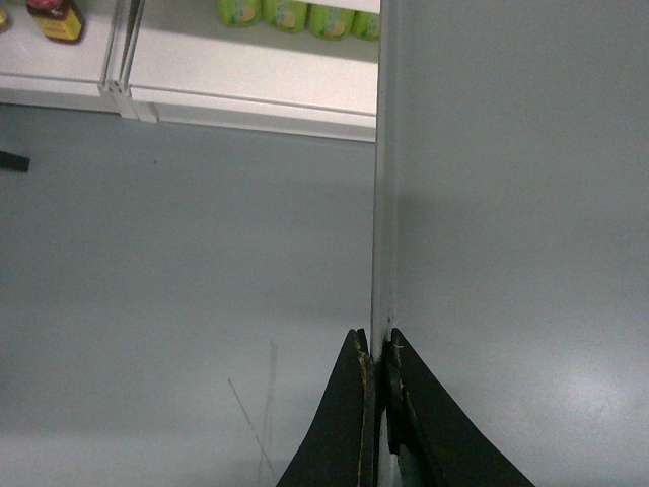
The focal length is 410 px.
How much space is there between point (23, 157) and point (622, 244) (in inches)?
45.09

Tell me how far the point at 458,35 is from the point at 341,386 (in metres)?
0.11

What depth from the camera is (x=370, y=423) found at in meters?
0.07

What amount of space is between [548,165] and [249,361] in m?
0.84

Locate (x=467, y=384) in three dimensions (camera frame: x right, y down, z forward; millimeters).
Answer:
(34, 34, 105)

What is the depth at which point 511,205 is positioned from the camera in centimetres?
12.0

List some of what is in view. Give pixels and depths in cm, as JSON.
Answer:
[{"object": "tray", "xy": [507, 203], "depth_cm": 12.0}]

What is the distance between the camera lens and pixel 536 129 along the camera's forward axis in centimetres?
12.7

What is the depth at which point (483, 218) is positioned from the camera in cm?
11.6

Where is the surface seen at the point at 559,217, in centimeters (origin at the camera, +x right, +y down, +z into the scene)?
(6.6, -1.0, 12.1)

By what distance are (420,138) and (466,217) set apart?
2.7 centimetres

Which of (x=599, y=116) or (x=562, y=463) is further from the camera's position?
(x=599, y=116)

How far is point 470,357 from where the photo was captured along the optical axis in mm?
106

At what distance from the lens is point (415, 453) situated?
2.90 inches

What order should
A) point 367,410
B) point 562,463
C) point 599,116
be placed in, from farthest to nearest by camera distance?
point 599,116, point 562,463, point 367,410

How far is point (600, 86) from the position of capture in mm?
131

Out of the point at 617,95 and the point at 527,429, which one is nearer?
the point at 527,429

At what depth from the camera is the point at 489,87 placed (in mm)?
126
